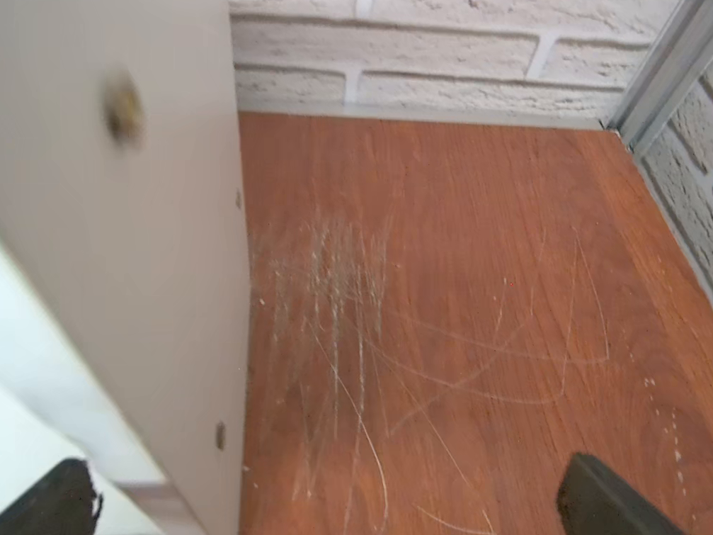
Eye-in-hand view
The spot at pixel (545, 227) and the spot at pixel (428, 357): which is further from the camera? the spot at pixel (545, 227)
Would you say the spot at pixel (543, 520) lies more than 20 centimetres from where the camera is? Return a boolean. true
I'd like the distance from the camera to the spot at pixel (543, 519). 27.1 centimetres
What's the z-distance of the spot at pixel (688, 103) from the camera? 43.9 centimetres
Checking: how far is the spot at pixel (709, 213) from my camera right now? 42.3 centimetres
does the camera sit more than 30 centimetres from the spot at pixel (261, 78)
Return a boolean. true
